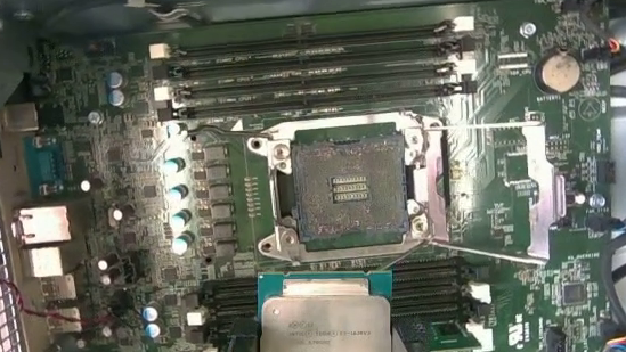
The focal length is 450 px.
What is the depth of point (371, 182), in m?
0.240
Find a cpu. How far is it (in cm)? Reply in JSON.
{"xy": [326, 348], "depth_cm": 14.5}
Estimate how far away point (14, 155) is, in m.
0.217
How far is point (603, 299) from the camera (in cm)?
25.4
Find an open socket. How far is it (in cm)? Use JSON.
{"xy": [348, 189], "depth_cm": 24.1}
